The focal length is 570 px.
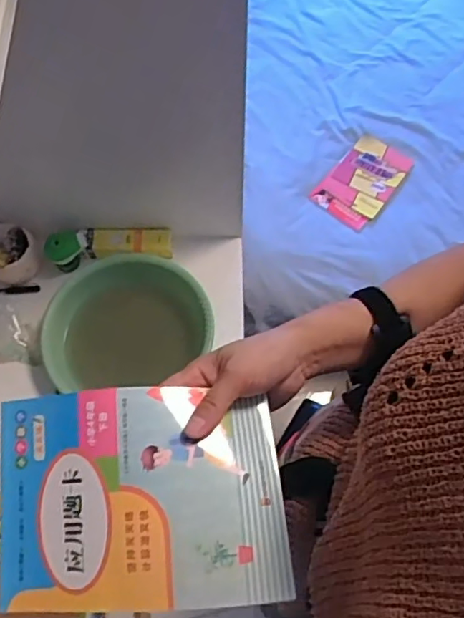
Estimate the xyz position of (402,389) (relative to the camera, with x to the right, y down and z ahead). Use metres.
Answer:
(0.093, 0.044, 0.308)

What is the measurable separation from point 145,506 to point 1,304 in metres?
0.767

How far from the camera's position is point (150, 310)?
103.7cm

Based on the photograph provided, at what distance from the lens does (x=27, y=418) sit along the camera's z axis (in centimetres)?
42.5

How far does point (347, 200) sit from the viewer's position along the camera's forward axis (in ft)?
4.805

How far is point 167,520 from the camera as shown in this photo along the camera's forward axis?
0.374 m

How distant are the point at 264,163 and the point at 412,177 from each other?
396 millimetres

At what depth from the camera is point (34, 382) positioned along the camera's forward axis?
99.8 centimetres

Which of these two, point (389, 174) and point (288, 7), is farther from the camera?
point (288, 7)

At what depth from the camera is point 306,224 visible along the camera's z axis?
4.752ft

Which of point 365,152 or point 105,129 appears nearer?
point 105,129

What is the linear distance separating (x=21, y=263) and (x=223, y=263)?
371 millimetres

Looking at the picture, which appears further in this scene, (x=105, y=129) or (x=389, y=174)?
(x=389, y=174)

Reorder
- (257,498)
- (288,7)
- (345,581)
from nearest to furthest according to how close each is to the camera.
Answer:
(345,581) → (257,498) → (288,7)

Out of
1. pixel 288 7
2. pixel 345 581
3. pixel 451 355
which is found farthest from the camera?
pixel 288 7

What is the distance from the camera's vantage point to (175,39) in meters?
0.712

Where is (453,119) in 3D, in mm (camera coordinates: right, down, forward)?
(611, -521, 1551)

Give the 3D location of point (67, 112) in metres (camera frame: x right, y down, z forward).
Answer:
(-0.225, -0.270, 0.782)

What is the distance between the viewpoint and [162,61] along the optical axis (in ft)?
2.429

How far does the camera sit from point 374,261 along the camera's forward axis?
1.433m

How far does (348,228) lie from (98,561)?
1192mm

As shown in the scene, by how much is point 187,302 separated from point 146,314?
0.257ft

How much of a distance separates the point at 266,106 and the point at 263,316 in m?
0.576
